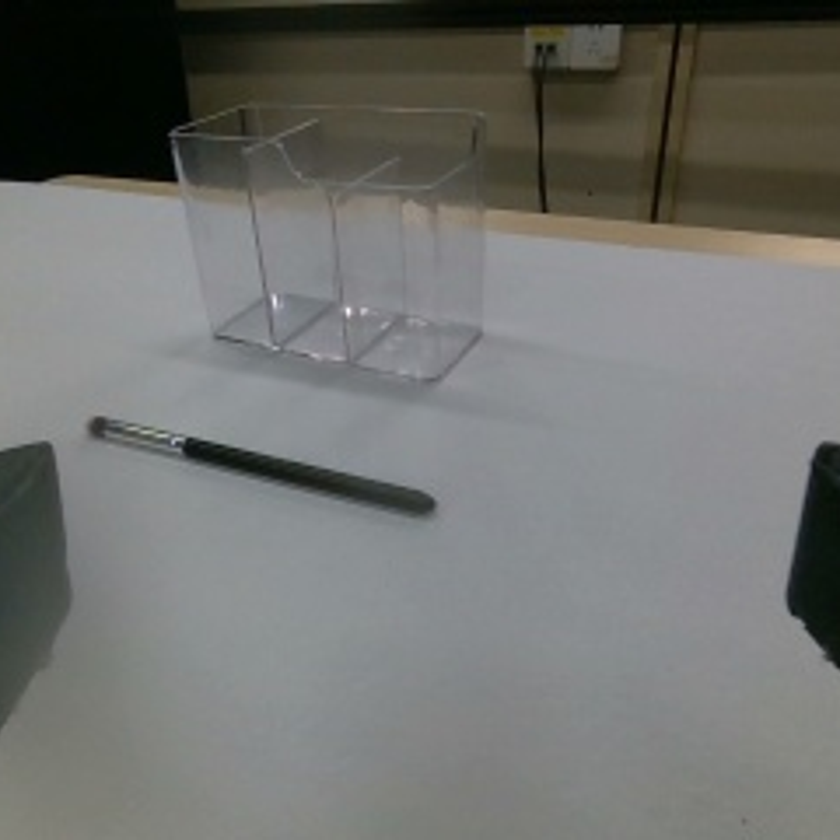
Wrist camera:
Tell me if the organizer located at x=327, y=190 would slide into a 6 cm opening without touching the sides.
No
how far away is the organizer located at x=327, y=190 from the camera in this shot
0.300 m
